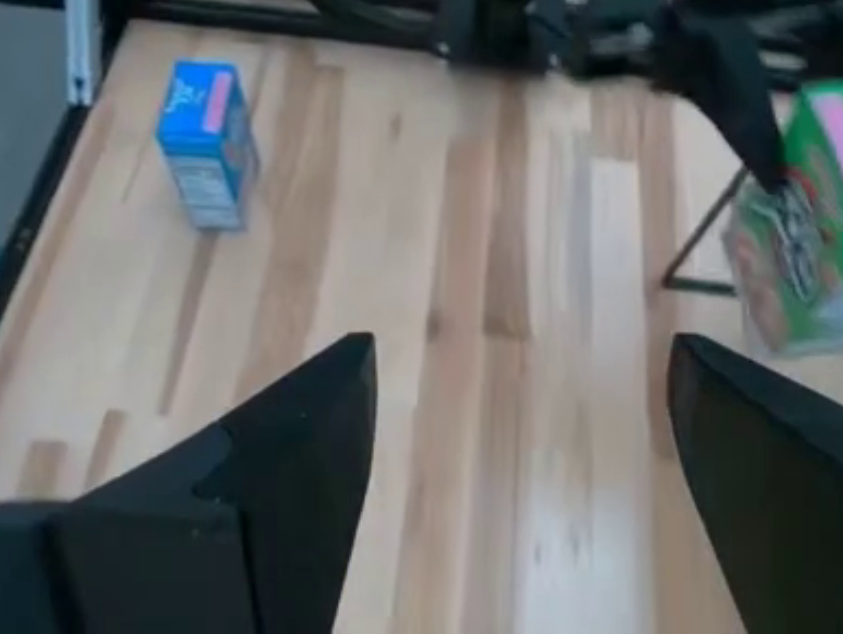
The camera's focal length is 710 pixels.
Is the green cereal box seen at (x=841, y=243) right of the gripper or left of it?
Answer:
Right.
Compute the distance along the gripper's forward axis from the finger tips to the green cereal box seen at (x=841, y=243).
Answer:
14.8 centimeters.
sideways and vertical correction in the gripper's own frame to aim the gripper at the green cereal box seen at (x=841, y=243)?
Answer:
13.2 centimeters to the right and 3.5 centimeters down.
